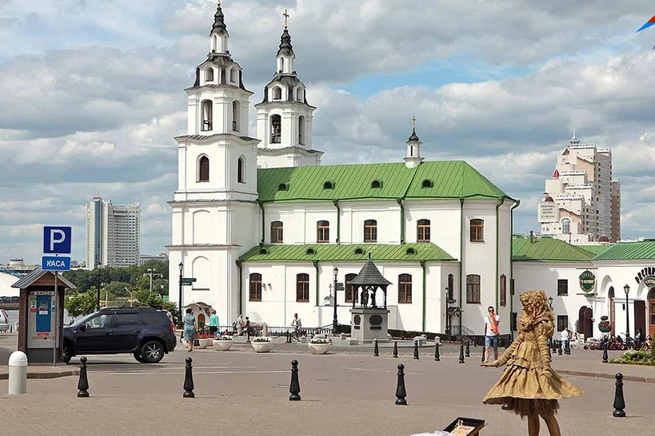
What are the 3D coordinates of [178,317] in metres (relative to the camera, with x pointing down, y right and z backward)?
(6.27, -9.37, -61.88)

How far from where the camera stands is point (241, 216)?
232 feet

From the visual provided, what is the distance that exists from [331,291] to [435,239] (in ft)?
25.9

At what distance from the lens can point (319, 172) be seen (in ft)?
241

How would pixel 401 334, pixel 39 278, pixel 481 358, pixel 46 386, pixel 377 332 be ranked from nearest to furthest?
pixel 46 386 → pixel 39 278 → pixel 481 358 → pixel 377 332 → pixel 401 334

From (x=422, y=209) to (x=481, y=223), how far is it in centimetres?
429

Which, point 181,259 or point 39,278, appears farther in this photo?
point 181,259

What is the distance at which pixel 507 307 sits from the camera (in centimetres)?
6722

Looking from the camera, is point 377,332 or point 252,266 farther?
point 252,266

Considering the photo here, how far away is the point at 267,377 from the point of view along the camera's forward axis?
2565cm

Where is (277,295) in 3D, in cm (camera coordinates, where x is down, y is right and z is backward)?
(547, -348, -6886)

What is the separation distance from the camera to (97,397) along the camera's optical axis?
19.2m

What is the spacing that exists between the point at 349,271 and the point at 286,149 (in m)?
16.7

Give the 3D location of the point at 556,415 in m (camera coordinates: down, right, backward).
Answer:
(3.47, 4.01, -17.13)

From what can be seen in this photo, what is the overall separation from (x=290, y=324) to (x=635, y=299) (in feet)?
76.3

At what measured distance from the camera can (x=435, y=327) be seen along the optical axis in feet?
208

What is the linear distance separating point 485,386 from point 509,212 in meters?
45.1

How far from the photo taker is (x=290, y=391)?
19.0 meters

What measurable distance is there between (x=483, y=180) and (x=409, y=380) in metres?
43.7

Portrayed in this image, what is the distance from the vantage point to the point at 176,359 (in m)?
32.9

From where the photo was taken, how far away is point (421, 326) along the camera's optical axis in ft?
209

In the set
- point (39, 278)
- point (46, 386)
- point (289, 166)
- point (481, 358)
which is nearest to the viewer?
point (46, 386)
